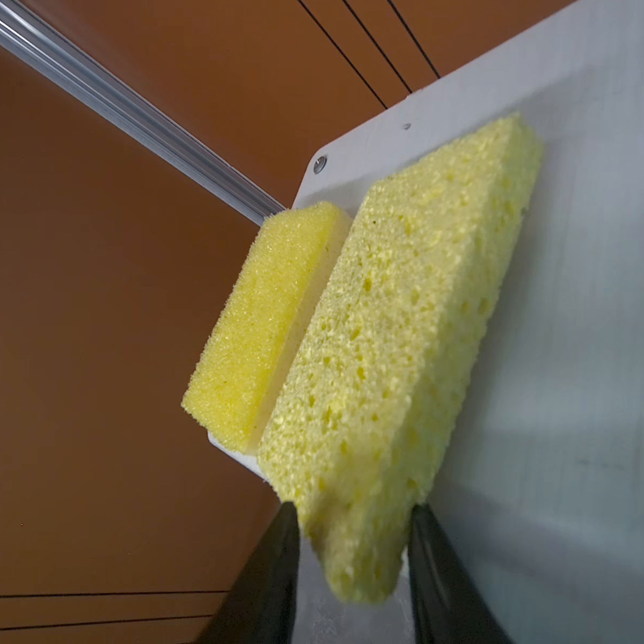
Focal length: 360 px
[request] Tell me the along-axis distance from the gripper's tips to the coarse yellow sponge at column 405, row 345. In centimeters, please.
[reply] ~2.4 cm.
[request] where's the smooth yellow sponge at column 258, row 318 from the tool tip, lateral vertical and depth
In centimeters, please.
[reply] Left 4.4 cm, up 0.3 cm and forward 9.9 cm.
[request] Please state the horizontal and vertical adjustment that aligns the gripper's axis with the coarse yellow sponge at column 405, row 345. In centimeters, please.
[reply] Right 1.6 cm and up 3.4 cm.
